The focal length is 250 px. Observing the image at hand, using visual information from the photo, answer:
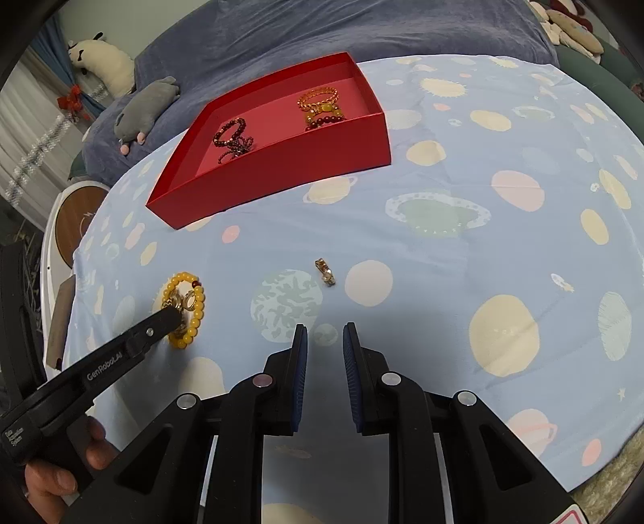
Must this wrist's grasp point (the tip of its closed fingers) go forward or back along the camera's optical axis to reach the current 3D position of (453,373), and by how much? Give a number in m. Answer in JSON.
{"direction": "back", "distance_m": 0.020}

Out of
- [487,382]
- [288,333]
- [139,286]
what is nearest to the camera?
[487,382]

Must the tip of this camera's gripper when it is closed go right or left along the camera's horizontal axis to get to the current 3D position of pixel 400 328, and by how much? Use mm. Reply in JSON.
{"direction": "right", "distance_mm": 41}

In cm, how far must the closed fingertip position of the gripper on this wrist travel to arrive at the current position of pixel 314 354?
1.6

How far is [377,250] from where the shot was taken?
155 millimetres

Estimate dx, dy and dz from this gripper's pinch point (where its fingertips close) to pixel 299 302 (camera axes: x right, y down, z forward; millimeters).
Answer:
(-16, -17, 27)

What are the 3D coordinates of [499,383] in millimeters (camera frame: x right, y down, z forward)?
(93, 59, 98)

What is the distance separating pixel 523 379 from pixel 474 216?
108 millimetres

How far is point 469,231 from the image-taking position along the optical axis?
0.14 meters

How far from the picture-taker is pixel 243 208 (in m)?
0.22

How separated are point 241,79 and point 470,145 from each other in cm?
88.0

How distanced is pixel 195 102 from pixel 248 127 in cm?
73.8

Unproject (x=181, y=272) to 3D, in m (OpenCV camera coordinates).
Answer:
(-0.133, 0.001, 0.208)

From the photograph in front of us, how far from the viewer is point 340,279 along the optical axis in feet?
0.51

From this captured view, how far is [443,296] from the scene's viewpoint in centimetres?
12.9

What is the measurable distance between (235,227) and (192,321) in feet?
0.29

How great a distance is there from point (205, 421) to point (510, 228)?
19.2 centimetres

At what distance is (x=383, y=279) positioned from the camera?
14.6cm

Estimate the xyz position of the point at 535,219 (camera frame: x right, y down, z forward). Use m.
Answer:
(0.149, -0.037, 0.126)

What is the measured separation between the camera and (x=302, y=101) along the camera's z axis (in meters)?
0.28

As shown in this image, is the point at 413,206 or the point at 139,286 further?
the point at 139,286

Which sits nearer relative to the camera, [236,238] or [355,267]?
[355,267]

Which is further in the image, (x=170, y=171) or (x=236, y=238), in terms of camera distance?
(x=170, y=171)

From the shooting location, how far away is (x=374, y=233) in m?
0.16

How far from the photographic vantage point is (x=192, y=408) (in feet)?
0.20

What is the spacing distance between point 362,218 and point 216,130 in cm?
32.1

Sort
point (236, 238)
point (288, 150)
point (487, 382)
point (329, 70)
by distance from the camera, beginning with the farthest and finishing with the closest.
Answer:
point (329, 70) > point (236, 238) > point (288, 150) > point (487, 382)
